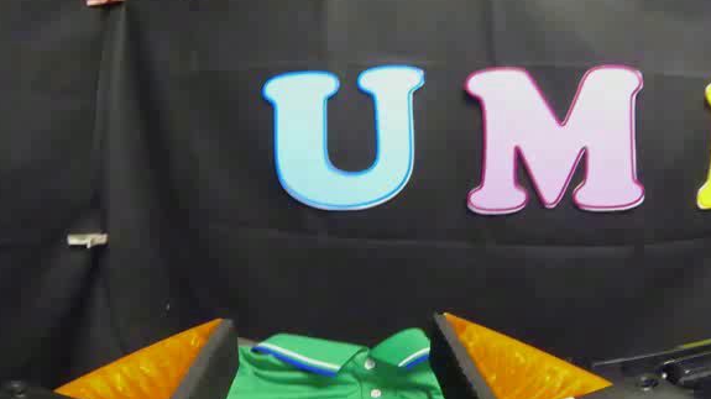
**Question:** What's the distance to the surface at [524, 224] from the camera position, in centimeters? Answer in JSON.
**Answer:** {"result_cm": 76.6}

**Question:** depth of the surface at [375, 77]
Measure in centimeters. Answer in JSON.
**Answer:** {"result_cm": 81.5}

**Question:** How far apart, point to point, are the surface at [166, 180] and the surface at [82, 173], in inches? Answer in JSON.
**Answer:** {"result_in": 11.4}

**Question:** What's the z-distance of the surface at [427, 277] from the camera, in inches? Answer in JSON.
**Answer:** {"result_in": 32.9}

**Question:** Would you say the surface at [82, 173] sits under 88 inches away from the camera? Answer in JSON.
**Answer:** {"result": true}

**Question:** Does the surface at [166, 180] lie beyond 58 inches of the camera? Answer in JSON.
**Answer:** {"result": false}

